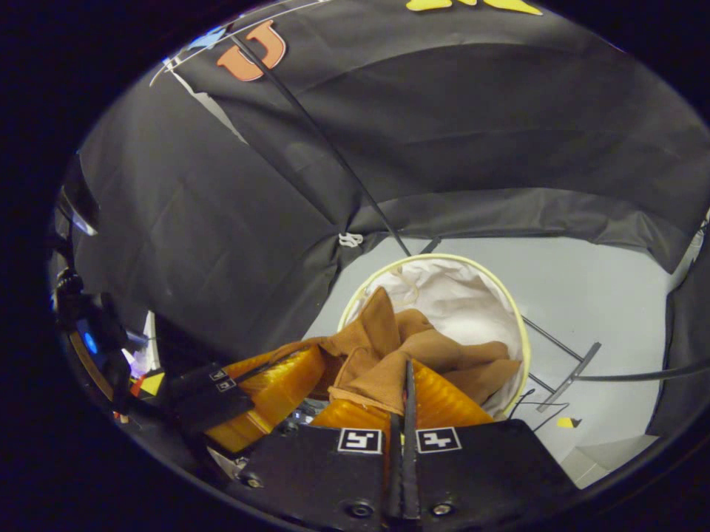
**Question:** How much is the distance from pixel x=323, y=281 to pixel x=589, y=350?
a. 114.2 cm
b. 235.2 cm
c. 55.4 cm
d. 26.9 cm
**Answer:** a.

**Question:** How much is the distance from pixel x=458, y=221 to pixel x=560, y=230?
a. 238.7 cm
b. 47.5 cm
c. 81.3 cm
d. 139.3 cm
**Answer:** b.

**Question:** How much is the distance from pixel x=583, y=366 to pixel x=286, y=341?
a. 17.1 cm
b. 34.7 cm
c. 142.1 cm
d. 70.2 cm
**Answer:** c.

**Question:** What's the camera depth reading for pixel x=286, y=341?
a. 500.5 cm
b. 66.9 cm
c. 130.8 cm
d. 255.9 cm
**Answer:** c.

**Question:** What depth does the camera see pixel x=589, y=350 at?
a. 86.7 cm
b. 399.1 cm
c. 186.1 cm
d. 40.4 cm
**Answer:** d.

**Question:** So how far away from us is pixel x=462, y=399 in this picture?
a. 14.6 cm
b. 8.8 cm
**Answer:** b.

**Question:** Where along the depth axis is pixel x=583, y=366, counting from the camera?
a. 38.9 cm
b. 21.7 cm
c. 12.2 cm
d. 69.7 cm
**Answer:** a.

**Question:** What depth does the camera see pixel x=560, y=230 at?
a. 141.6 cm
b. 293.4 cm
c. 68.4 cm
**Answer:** c.

